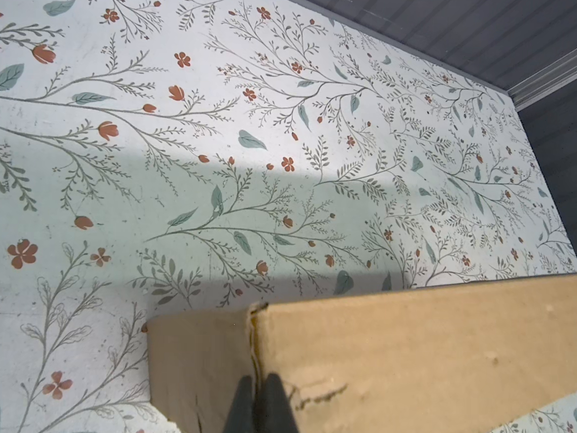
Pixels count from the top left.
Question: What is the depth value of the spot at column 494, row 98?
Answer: 69.9 centimetres from the camera.

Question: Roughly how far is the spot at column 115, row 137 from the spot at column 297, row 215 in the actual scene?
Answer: My estimate is 17.7 centimetres.

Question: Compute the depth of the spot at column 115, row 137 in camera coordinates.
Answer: It's 25.6 centimetres away.

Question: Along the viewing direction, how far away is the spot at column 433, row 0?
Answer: I'd say 54.4 centimetres.

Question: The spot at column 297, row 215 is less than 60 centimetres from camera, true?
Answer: yes

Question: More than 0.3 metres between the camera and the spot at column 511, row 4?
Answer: yes

